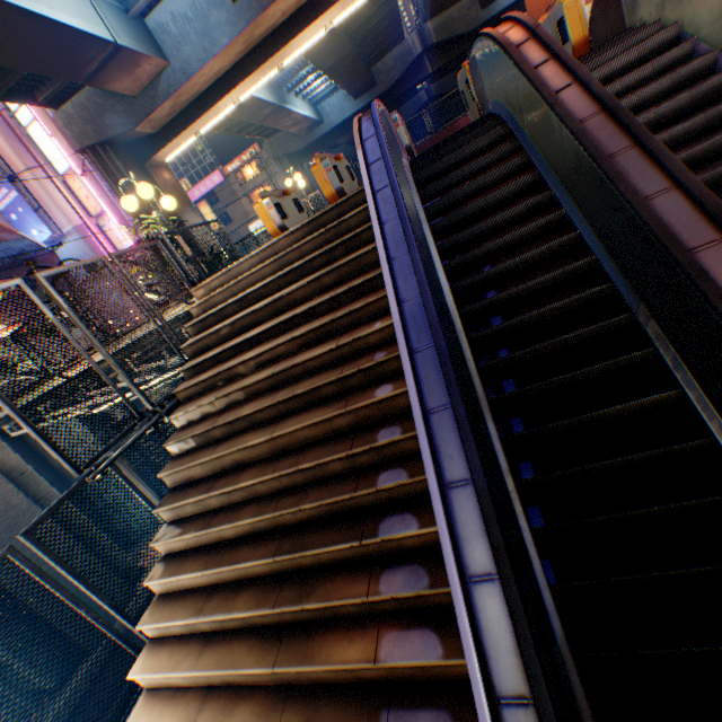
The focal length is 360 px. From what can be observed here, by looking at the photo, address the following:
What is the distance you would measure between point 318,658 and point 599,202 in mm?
4603

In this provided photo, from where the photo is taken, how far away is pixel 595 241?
3.58 m

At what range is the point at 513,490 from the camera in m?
3.05

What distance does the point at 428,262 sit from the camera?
152 inches

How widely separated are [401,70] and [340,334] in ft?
115

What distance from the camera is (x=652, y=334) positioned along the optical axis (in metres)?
3.04

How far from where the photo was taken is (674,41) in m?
4.33

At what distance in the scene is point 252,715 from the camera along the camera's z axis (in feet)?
10.5

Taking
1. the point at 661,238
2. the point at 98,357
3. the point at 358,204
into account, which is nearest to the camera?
the point at 661,238

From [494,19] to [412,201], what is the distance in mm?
35669

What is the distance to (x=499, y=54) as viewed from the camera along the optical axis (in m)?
4.33

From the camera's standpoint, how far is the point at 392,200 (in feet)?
13.2

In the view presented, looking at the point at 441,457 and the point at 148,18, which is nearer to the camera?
the point at 441,457

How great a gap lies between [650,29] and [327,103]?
33840 mm

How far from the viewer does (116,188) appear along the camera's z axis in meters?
16.7

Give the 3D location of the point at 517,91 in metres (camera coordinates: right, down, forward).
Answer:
(1.82, -3.14, 4.21)

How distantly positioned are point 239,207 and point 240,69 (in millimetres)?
38192

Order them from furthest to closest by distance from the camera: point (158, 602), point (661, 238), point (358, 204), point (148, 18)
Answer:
point (148, 18)
point (358, 204)
point (158, 602)
point (661, 238)

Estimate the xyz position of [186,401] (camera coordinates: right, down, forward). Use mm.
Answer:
(-2778, 638, 5754)

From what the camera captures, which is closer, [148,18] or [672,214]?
[672,214]

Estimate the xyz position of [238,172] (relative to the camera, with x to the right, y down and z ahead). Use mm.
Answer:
(-16127, -24896, 47562)

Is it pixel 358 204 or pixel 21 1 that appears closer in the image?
pixel 358 204

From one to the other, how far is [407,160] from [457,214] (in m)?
1.83
